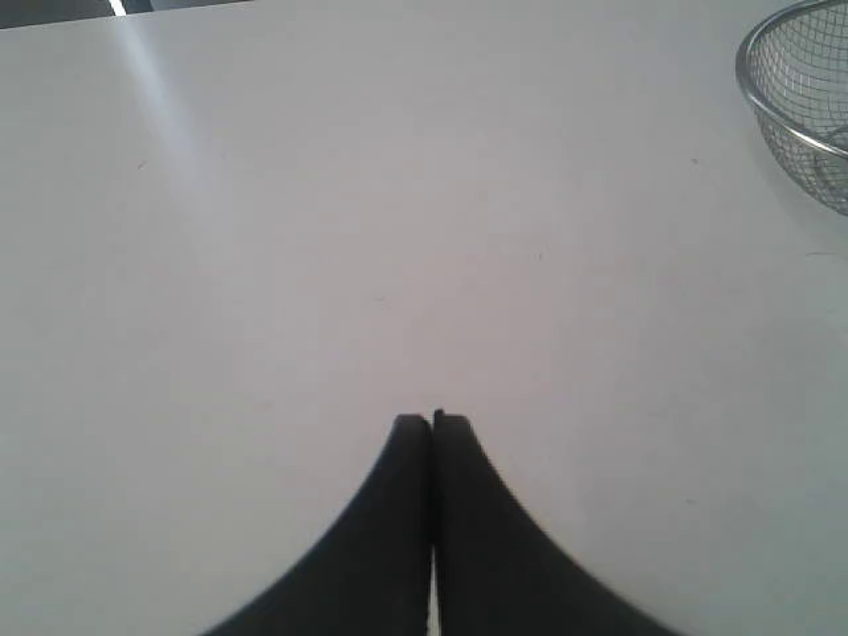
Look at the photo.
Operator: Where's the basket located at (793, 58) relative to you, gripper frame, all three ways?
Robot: right by 21.4 cm, then up by 6.2 cm, then forward by 30.6 cm
